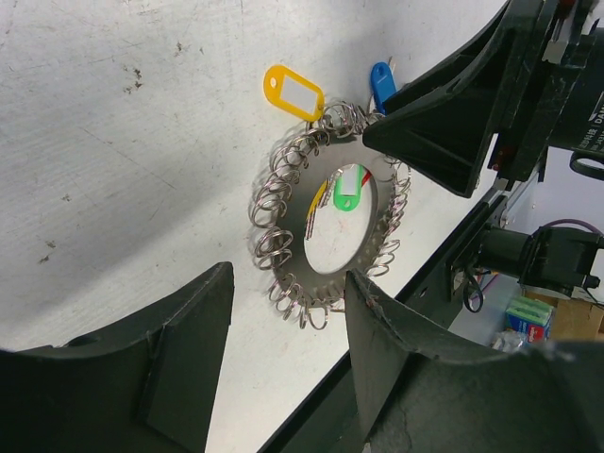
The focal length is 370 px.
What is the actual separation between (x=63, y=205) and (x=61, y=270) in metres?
0.028

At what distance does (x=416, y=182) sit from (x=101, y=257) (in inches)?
11.37

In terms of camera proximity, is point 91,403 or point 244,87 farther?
point 244,87

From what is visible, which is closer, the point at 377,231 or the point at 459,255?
the point at 377,231

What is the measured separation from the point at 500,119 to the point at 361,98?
114mm

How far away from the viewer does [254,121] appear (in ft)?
0.674

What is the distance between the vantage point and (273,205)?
23.0cm

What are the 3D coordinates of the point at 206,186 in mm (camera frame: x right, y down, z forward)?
(-49, -23, 193)

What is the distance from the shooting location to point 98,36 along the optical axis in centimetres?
14.3

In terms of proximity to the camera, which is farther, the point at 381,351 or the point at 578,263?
the point at 578,263

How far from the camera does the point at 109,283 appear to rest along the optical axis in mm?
168

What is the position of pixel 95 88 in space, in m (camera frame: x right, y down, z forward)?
(-0.081, -0.057, 0.146)

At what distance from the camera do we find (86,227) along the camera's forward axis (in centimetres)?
15.6

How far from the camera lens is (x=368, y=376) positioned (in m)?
0.095

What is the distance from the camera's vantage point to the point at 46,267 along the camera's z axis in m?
0.149

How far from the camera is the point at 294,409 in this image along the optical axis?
0.302m

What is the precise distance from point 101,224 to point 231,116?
8.3 cm

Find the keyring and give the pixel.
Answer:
[293,222]
